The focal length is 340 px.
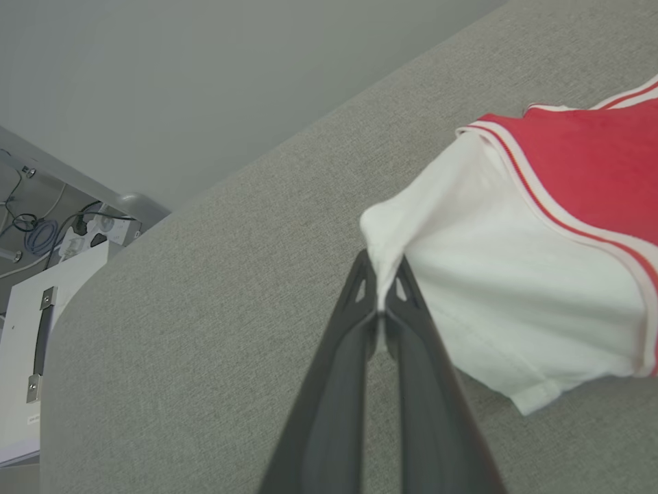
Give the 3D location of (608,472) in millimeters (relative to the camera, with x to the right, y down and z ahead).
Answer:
(130, 106, 139)

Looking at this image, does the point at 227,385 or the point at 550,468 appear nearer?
the point at 550,468

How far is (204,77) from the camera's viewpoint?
45.6 centimetres

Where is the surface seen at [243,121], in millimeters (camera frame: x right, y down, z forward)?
(-132, -197, 529)

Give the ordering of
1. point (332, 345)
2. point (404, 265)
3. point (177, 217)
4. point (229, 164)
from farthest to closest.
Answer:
point (229, 164)
point (177, 217)
point (404, 265)
point (332, 345)

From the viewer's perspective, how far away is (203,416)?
0.229m

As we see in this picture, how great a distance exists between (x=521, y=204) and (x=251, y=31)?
0.427 m

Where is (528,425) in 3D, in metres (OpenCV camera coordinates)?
(0.099, 0.090, 0.157)

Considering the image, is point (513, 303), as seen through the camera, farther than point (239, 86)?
No

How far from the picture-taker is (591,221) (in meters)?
0.137

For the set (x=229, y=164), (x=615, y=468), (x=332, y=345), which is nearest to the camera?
(x=332, y=345)

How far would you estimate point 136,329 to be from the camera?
285 millimetres

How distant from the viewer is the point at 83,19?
36.1 centimetres

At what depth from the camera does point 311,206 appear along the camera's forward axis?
0.862 ft

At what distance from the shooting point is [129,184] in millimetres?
553

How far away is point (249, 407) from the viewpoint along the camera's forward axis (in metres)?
0.218

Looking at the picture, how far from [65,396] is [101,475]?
3.37 inches

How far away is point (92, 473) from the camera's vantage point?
0.253 meters

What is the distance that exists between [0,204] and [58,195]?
0.918 ft

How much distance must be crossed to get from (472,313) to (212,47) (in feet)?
1.512

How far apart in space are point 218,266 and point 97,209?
34.36 inches

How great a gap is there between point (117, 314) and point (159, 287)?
0.155 ft
